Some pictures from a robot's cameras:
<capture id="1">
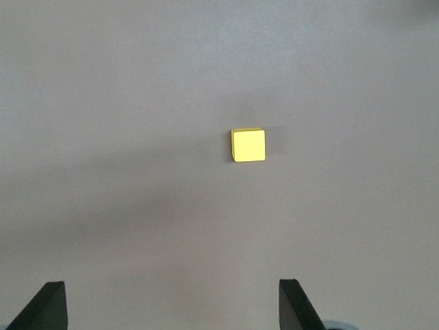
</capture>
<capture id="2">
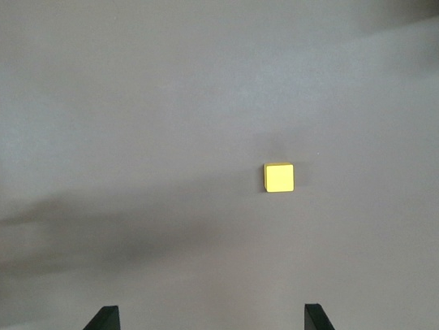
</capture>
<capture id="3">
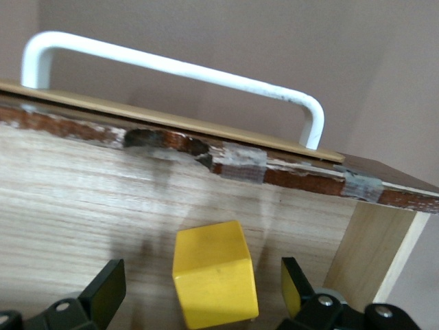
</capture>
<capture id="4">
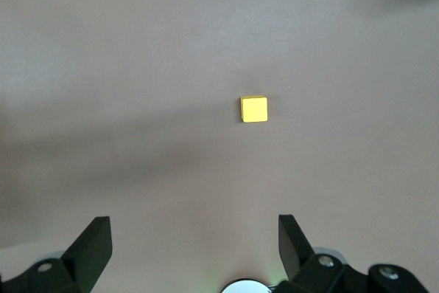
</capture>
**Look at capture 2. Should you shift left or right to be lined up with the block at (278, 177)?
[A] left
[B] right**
B

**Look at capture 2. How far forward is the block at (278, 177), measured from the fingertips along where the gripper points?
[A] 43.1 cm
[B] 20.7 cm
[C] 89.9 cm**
A

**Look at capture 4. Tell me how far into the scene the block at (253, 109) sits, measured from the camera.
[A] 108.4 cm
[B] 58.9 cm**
B

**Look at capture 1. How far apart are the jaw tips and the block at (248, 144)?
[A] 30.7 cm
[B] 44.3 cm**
B

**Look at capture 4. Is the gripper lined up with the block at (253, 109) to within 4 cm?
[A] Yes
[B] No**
B

